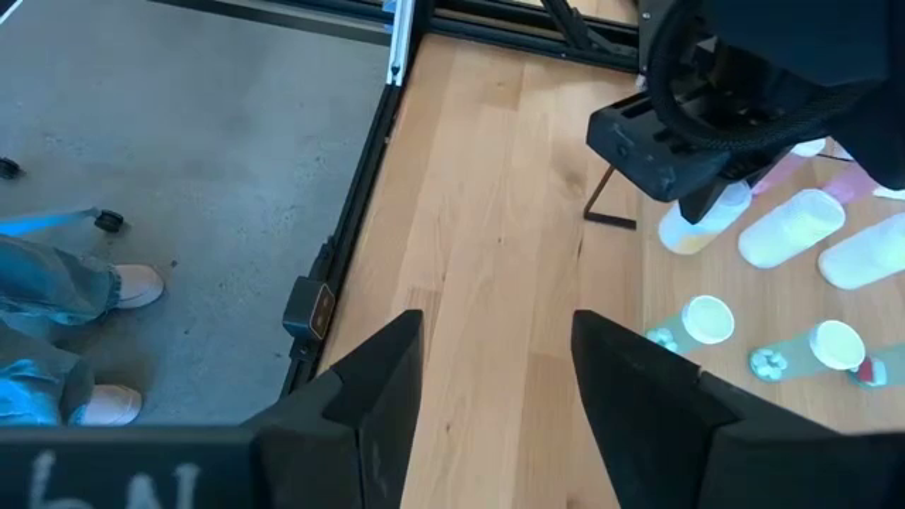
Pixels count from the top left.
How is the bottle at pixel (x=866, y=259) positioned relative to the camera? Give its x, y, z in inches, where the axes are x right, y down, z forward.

(11.1, 0.1, 12.2)

